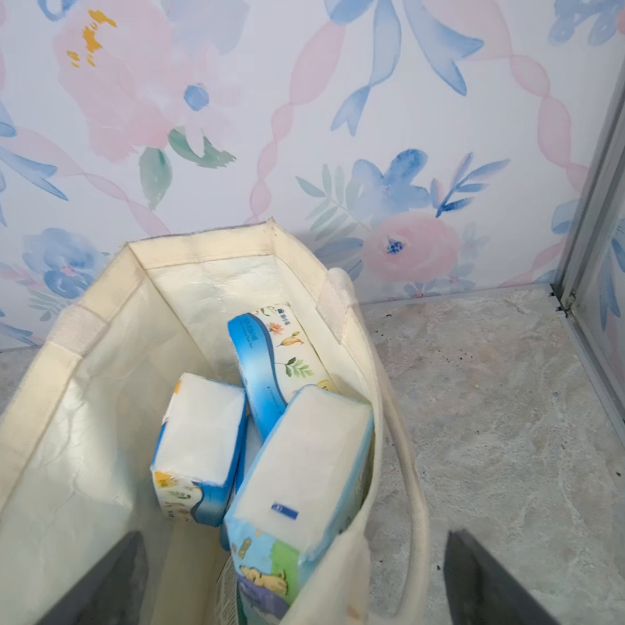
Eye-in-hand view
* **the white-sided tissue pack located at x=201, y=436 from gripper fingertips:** 9.8in
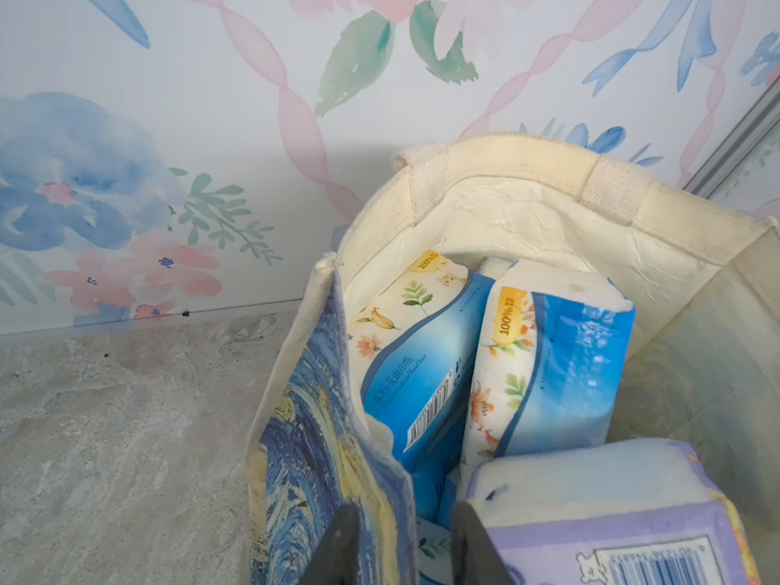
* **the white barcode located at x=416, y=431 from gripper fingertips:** 3.6in
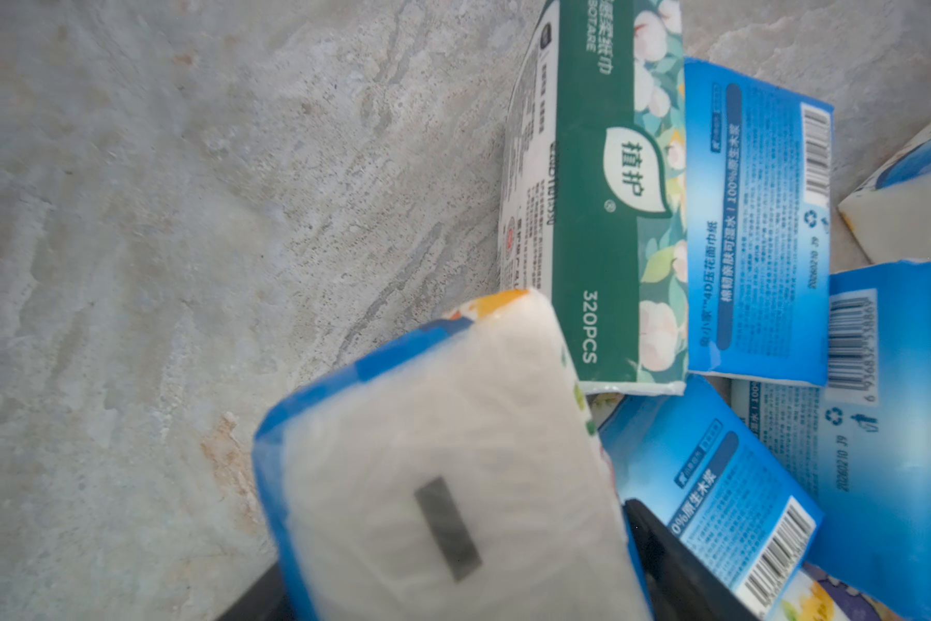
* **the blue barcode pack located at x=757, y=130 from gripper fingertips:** 7.3in
